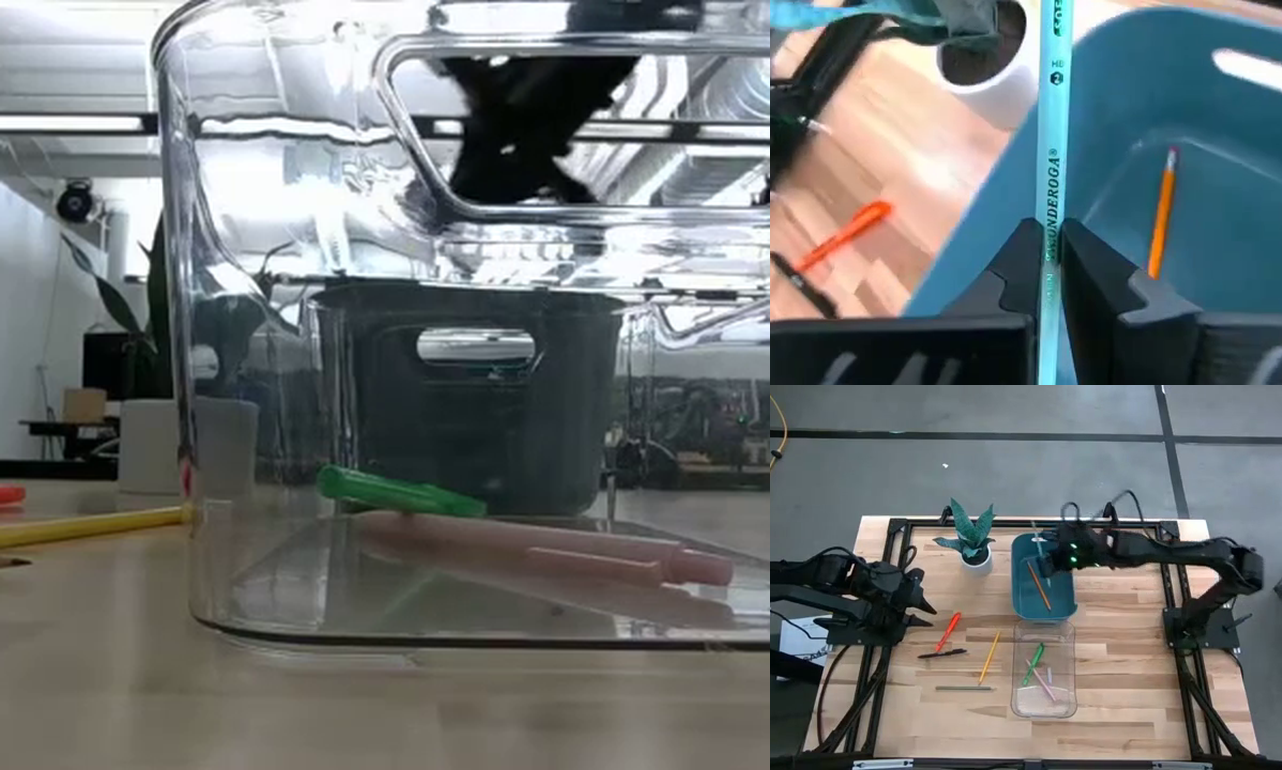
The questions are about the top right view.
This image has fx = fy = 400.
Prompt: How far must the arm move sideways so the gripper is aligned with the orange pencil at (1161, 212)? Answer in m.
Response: right by 0.095 meters

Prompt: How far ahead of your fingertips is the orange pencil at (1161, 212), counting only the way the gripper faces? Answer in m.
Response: ~0.162 meters

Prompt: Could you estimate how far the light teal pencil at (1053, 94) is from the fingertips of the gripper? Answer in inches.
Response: ~1.6 inches

